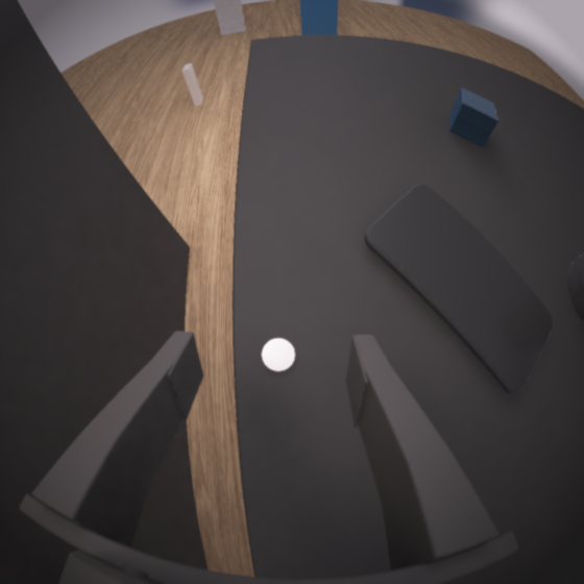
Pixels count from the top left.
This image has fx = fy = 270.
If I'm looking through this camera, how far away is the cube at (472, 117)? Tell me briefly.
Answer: 174 millimeters or so.
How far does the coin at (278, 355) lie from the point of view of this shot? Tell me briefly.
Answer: 148 millimeters.
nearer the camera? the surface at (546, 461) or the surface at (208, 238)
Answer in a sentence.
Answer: The surface at (546, 461) is closer.
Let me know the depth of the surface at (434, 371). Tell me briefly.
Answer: About 141 millimeters from the camera.
